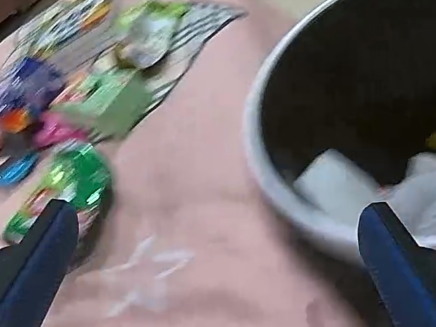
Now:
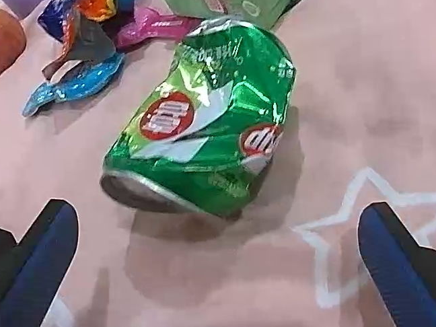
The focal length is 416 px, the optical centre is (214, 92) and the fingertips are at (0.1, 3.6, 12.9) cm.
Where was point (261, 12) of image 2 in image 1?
[114, 128]
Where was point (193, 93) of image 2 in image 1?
[55, 188]
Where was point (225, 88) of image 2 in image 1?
[69, 186]
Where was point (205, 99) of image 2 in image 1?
[61, 192]
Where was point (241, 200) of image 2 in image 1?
[82, 253]
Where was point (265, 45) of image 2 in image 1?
[92, 160]
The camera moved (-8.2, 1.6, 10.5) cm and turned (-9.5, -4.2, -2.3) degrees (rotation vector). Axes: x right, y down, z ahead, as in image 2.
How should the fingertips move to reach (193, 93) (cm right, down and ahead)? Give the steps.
Same point in image 1: (55, 188)
Lens distortion: too large to triangulate
Depth by eye: about 17.8 cm
Right of the camera = (x - centre x) * depth / focal length = (193 - 214) * 17.8 / 416 = -0.9 cm
Down from the camera = (y - centre y) * depth / focal length = (93 - 92) * 17.8 / 416 = 0.0 cm
Offset = (right, down, depth) - fingertips = (-0.9, 0.0, 17.8) - (0.1, 3.6, 12.9) = (-1.0, -3.6, 4.9) cm
Between the fingers? no
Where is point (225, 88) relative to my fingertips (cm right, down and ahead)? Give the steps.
Same point in image 1: (69, 186)
Lens distortion: too large to triangulate
Depth by eye: about 16.9 cm
Right of the camera = (x - centre x) * depth / focal length = (225 - 214) * 16.9 / 416 = 0.4 cm
Down from the camera = (y - centre y) * depth / focal length = (88 - 92) * 16.9 / 416 = -0.2 cm
Offset = (right, down, depth) - fingertips = (0.4, -0.2, 16.9) - (0.1, 3.6, 12.9) = (0.3, -3.8, 4.0) cm
Between the fingers? no
